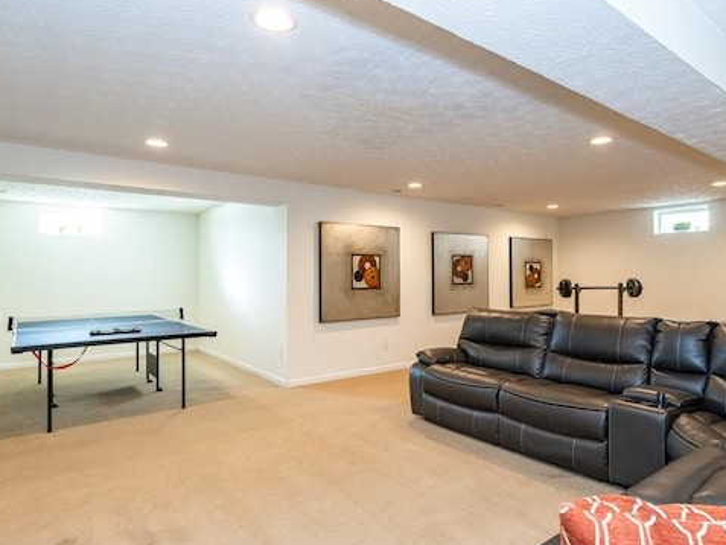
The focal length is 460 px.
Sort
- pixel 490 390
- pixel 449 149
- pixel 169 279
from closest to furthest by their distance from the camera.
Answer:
pixel 490 390
pixel 449 149
pixel 169 279

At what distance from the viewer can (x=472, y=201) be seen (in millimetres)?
6917

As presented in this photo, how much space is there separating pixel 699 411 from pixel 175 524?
121 inches

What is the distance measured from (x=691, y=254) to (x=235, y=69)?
751 cm

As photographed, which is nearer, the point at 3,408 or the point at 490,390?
the point at 490,390

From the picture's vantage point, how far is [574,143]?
379 centimetres

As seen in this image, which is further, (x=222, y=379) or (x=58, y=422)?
(x=222, y=379)

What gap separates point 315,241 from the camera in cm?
571

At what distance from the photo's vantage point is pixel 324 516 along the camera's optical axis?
8.19ft

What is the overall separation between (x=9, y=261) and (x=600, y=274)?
951 centimetres

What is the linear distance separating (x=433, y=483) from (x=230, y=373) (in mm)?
4109

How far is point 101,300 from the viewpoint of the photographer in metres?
7.68

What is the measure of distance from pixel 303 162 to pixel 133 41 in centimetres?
235

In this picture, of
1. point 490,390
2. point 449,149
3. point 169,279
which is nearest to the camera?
point 490,390

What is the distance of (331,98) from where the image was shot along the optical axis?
2.93 metres

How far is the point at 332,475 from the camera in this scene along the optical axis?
2999mm

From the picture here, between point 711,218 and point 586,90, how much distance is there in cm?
640

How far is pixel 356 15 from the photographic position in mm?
2001

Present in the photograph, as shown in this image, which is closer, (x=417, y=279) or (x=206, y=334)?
(x=206, y=334)

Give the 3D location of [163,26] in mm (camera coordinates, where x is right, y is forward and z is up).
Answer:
(-868, 2128, 1080)

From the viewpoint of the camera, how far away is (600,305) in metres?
8.32

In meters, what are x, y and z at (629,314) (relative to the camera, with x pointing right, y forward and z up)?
(4.73, 7.83, -0.74)

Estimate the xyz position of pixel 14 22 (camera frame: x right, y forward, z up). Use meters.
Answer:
(-1.49, 2.13, 1.07)
